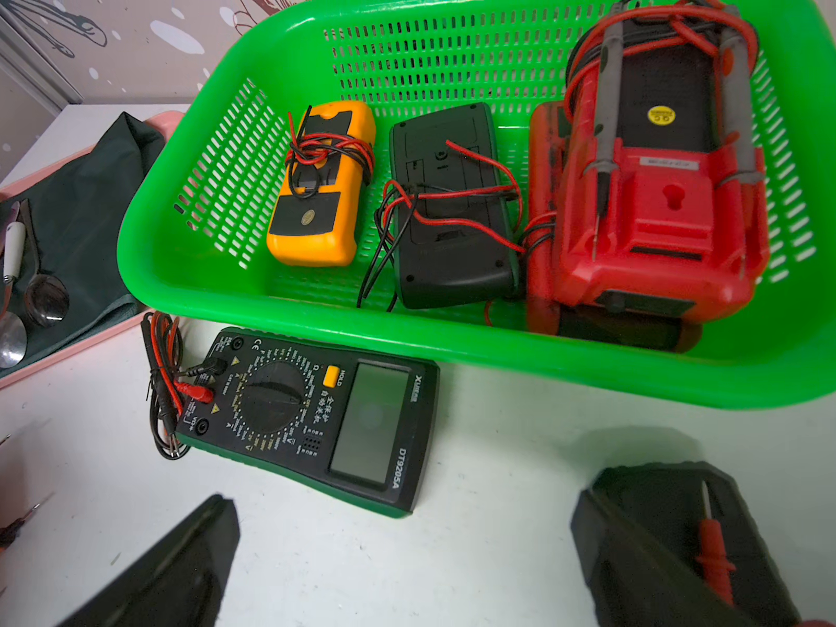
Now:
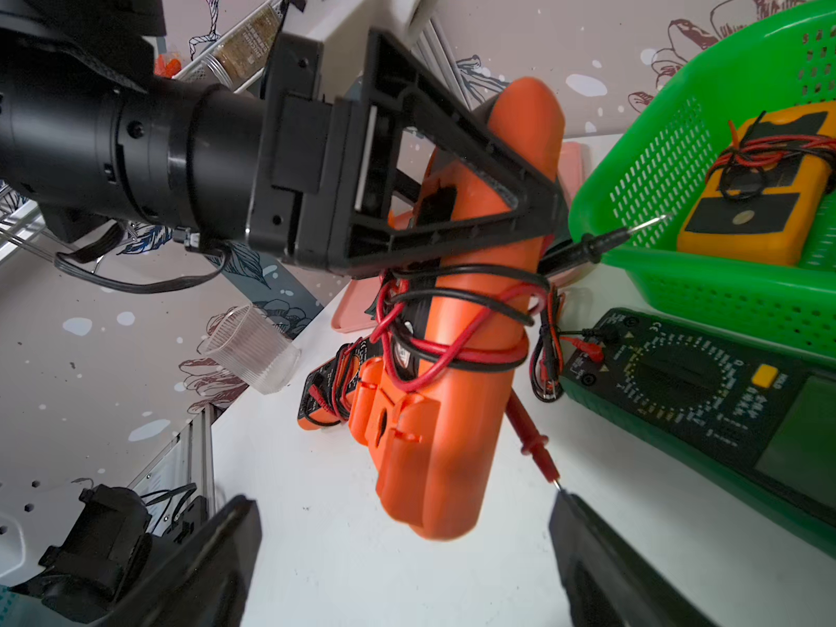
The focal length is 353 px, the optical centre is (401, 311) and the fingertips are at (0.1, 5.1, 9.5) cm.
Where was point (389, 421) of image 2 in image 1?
out of view
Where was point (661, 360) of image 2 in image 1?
[261, 383]
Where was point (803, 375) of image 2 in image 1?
[354, 366]
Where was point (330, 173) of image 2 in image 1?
out of view
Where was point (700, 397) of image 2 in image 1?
[291, 414]
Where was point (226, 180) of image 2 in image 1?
out of view
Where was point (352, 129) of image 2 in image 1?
out of view
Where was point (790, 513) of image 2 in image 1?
[353, 498]
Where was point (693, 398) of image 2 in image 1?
[286, 417]
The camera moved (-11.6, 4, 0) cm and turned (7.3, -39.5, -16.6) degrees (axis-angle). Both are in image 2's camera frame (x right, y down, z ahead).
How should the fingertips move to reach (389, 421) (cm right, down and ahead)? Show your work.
Same point in image 1: out of view, so can't triangulate
Depth ≈ 13.9 cm
Right of the camera ≈ -0.4 cm
Down from the camera ≈ 4.1 cm
From the fingertips = (right, down, depth) − fingertips = (-0.4, 4.1, 13.9) − (0.1, 5.1, 9.5) = (-0.5, -1.0, 4.4) cm
Is that point where the fingertips would close? no
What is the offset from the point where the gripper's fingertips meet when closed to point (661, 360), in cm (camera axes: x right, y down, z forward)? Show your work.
Same point in image 1: (261, 383)
Lens distortion: small
Corrected for the turn = (261, 383) rotated by (-7.3, 39.5, 16.6) degrees = (489, 421)
Shift in x = 489 − 661 = -172 px
Pixels from centre = 489 − 401 = 88 px
Depth = (focal length × move right − pixels from centre × move ahead) / shift = (353 × (-11.6) − 88 × 0) / (-172) = (-4094.8 − 0) / (-172) = -4094.8 / (-172) = 23.8 cm
Right of the camera ≈ 17.6 cm
Down from the camera ≈ 3.1 cm
From the fingertips = (right, down, depth) − fingertips = (17.6, 3.1, 23.8) − (0.1, 5.1, 9.5) = (17.5, -2.0, 14.3) cm
Is that point where the fingertips would close? no
